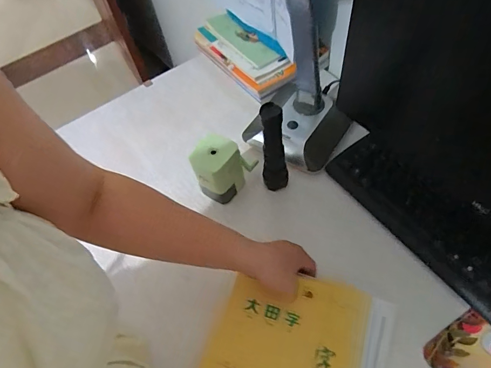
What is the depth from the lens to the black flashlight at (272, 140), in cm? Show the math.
Opposite edges: (271, 101), (276, 191)
Physical size parallel to the image plane ≈ 13.9 cm
Size in the image = √((276 - 271)² + (191 - 101)²) = 90 px
Focal length ≈ 360 px
Distance from the camera = focal length · physical size / size in the image = 360 · 13.9 / 90 = 55.6 cm
